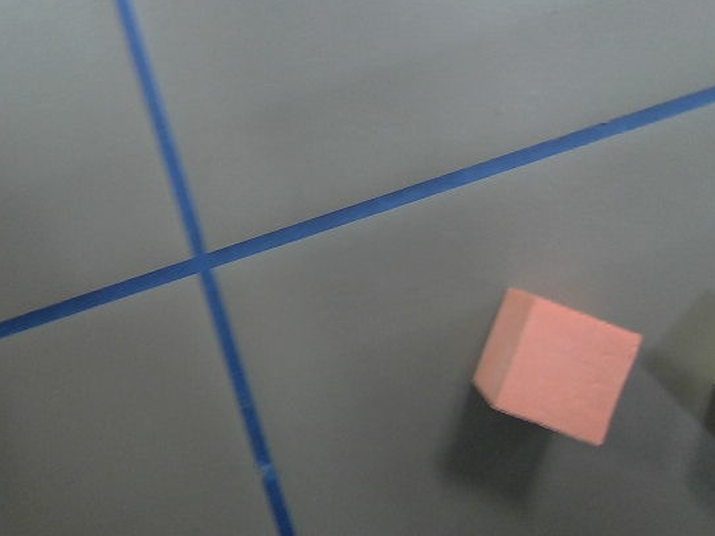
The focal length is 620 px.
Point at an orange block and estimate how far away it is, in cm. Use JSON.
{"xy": [555, 364], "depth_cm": 32.5}
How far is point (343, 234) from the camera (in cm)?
38.9
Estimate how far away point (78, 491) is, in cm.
38.5
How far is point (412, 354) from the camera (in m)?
0.385
